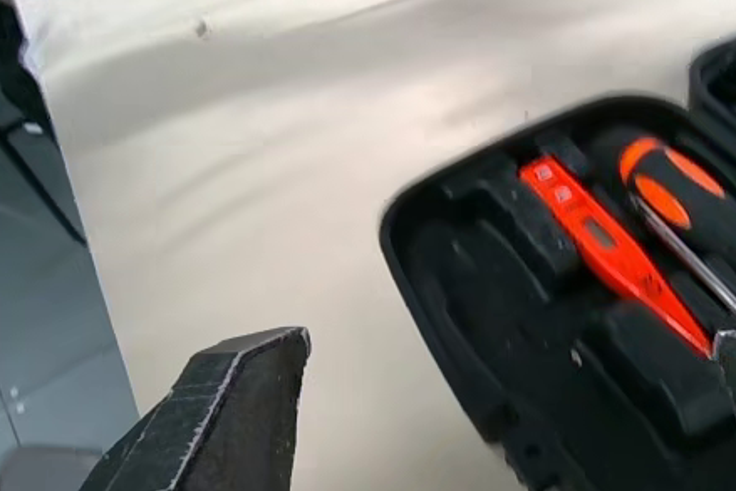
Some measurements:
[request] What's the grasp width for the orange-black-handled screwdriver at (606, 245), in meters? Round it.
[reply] 0.02
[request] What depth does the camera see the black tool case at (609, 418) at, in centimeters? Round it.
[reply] 21
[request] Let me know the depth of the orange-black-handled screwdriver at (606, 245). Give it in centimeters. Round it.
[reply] 24
